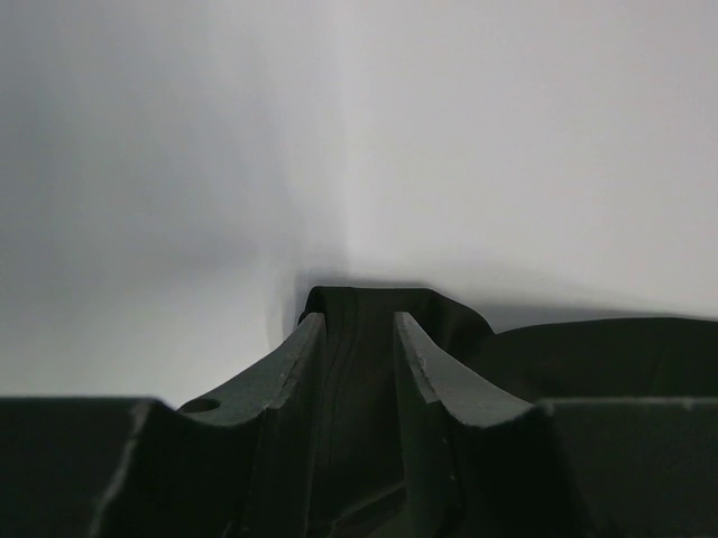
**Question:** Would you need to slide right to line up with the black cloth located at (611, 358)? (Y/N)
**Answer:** Y

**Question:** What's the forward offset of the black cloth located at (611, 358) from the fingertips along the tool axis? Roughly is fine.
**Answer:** 5 centimeters

